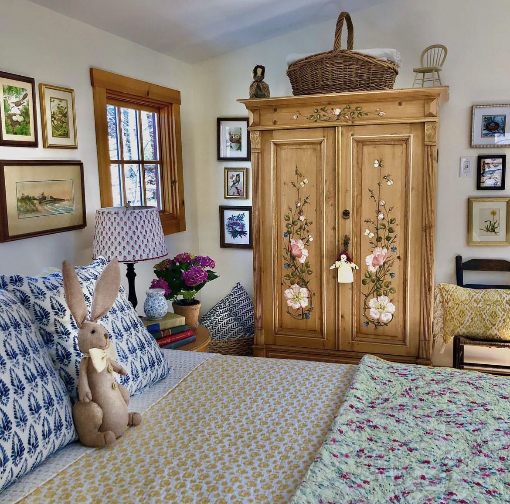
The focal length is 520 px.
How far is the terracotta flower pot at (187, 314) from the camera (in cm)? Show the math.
Endpoints: (194, 299), (194, 329)
Physical size ≈ 16.3 cm
Apparent size = 329 − 299 = 30 px
Distance = focal length × physical size / apparent size = 520 × 16.3 / 30 = 282.5 cm
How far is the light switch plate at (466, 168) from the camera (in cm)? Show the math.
Endpoints: (466, 156), (466, 177)
Physical size ≈ 13.8 cm
Apparent size = 177 − 156 = 21 px
Distance = focal length × physical size / apparent size = 520 × 13.8 / 21 = 341.7 cm
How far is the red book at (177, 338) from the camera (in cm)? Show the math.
Endpoints: (157, 343), (194, 330)
Physical size ≈ 18.3 cm
Apparent size = √((194 − 157)² + (343 − 330)²) = 39 px
Distance = focal length × physical size / apparent size = 520 × 18.3 / 39 = 244.0 cm
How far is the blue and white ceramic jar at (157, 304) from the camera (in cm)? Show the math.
Endpoints: (155, 288), (155, 319)
Physical size ≈ 15.0 cm
Apparent size = 319 − 288 = 31 px
Distance = focal length × physical size / apparent size = 520 × 15.0 / 31 = 251.6 cm
